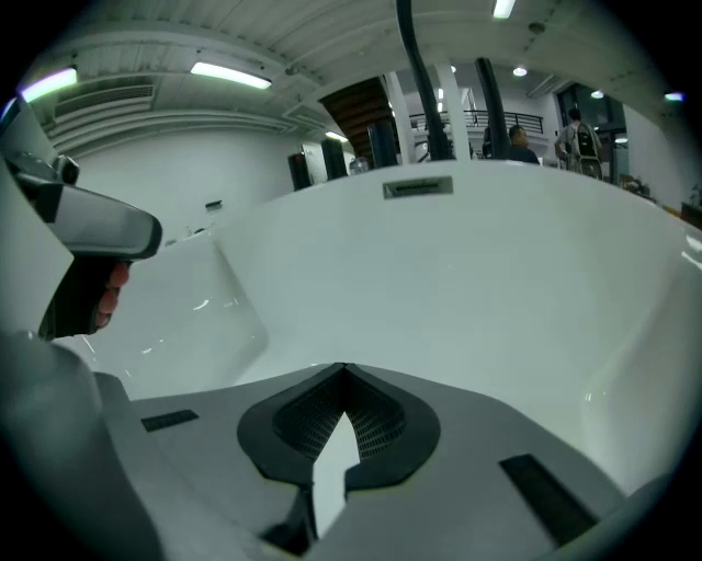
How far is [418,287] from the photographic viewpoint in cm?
29.9

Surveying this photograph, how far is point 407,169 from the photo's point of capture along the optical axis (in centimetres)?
21.9

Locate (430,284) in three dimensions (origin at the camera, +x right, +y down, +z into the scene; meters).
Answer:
(0.147, 0.002, 0.285)

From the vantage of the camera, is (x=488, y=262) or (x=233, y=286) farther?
(x=233, y=286)

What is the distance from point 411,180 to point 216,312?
0.686 metres

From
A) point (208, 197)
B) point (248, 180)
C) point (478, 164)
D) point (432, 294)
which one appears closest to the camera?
point (478, 164)

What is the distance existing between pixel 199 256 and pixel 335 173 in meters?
0.563

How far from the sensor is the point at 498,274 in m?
0.222

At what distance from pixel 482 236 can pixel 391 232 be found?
14.8 centimetres

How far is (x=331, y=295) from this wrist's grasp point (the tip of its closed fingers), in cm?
30.2

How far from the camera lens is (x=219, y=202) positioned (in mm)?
2227

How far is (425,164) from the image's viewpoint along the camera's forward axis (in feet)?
0.673

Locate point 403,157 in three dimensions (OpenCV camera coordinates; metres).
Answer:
(0.933, -2.206, 2.424)

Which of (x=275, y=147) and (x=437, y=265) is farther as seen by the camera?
(x=275, y=147)

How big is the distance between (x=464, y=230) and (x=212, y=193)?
3419 mm

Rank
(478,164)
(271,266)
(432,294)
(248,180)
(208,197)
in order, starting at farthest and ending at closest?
1. (248,180)
2. (208,197)
3. (271,266)
4. (432,294)
5. (478,164)

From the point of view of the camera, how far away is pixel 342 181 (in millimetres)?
271

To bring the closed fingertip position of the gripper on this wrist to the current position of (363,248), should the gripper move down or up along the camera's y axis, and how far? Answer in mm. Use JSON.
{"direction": "up", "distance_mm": 120}

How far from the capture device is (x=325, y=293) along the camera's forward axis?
411mm

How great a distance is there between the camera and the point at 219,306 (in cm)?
51.2

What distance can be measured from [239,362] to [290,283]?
35.5cm

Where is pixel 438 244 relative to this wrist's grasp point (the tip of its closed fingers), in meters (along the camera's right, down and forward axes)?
(0.152, -0.116, 0.144)

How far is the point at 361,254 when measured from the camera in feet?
1.057

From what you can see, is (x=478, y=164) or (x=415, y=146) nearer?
(x=478, y=164)

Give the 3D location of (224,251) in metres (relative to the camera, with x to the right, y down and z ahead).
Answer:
(-0.474, -0.121, 0.538)

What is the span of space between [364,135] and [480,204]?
178.70 inches

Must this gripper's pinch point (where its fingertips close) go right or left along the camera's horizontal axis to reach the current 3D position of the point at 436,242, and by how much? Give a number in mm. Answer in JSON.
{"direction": "right", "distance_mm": 148}
